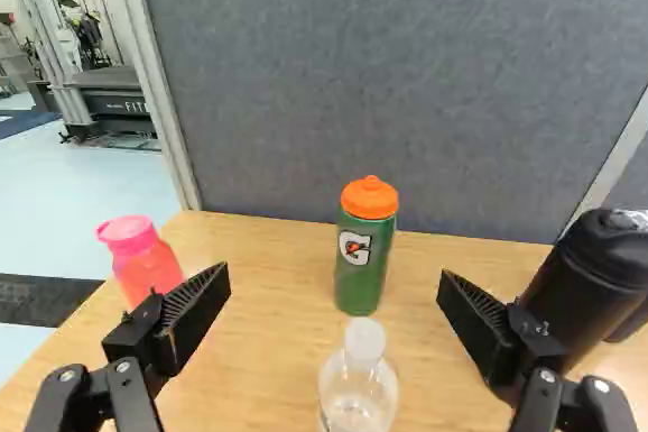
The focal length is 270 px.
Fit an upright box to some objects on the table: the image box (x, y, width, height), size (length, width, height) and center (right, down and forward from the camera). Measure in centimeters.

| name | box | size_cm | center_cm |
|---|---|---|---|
| green bottle | [335, 175, 64, 141] | [6.9, 4.6, 21.5] | [5.2, 6.1, 37.0] |

